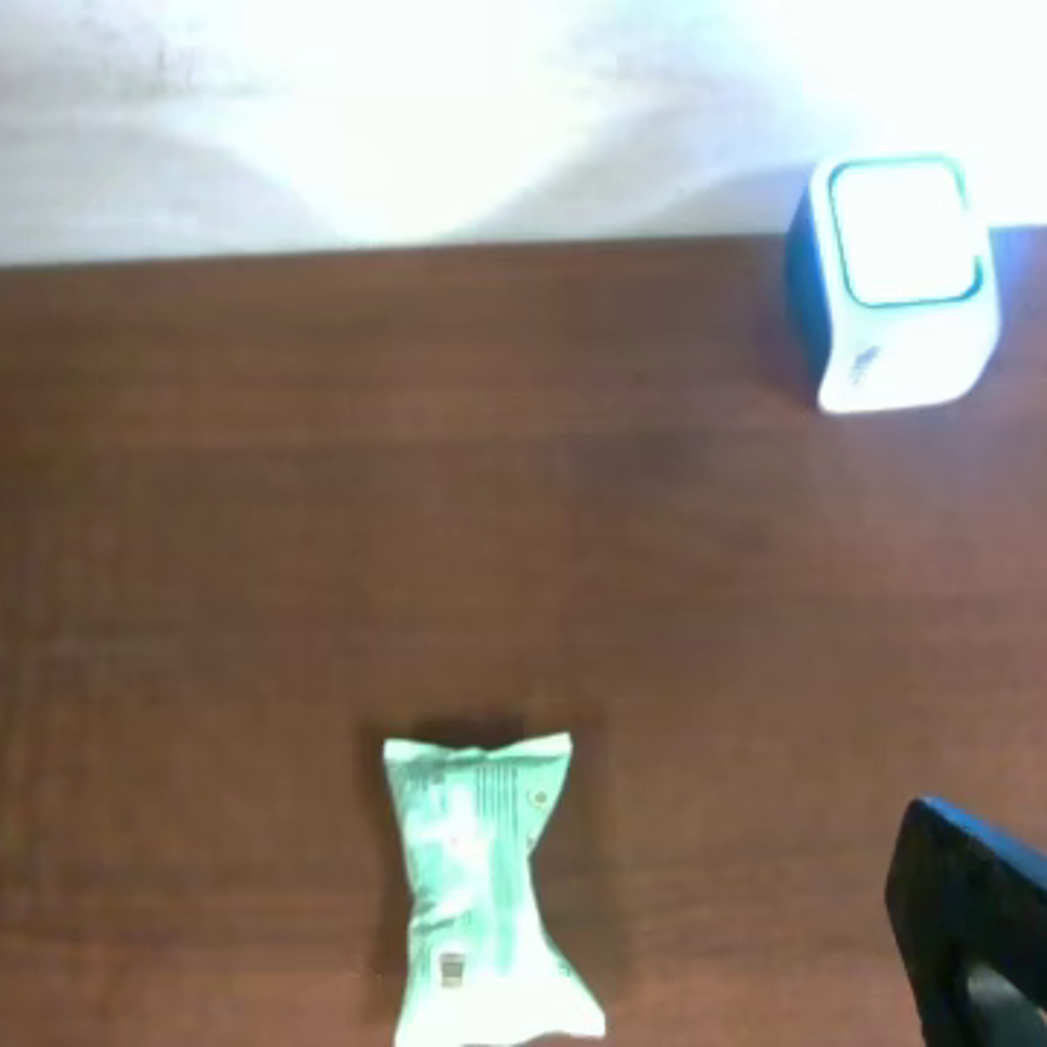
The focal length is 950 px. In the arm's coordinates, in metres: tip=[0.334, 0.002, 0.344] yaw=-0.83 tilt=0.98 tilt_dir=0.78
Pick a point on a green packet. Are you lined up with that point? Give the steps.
Green packet: at (498, 990)
Spot straight below the gripper: (477, 1022)
Gap right in the picture ≈ 0.009 m
Gap up in the picture ≈ 0.010 m
Picture right, in the arm's axes = (cos(yaw), sin(yaw)) = (cos(-0.83), sin(-0.83)) = (0.675, -0.738)
Picture up, in the arm's axes = (-sin(yaw), cos(yaw)) = (0.738, 0.675)
Move = gap right · picture right + gap up · picture up = 0.009 · (0.675, -0.738) + 0.010 · (0.738, 0.675) = (0.013, 0.000) m
Target = tip + move = (0.334, 0.002) + (0.013, 0.000) = (0.347, 0.002) m
Length of the move = √(0.013² + 0.000²) = 0.013 m
Lined up (within 0.02 m)? 0.013 < 0.02, so yes
